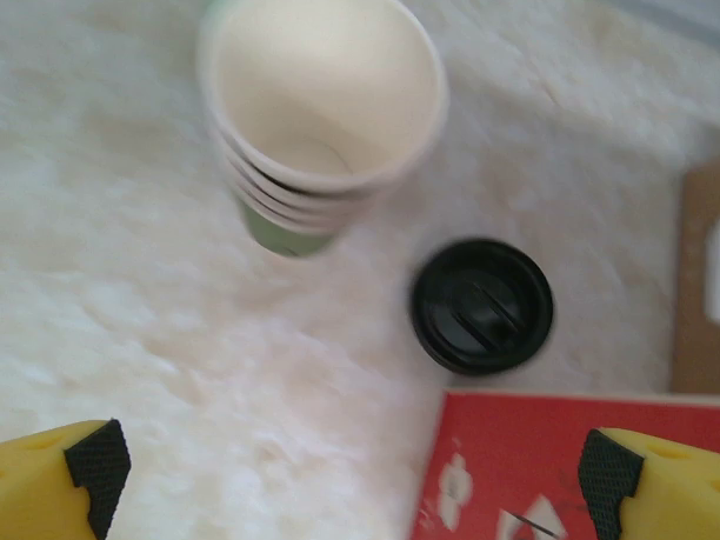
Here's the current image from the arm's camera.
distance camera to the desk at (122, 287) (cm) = 28
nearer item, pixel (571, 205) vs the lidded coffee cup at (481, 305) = lidded coffee cup at (481, 305)
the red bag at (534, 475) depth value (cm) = 20
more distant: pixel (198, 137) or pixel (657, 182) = pixel (657, 182)
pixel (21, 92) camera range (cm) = 29
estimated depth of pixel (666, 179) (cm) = 40
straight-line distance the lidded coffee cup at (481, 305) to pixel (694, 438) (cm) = 17
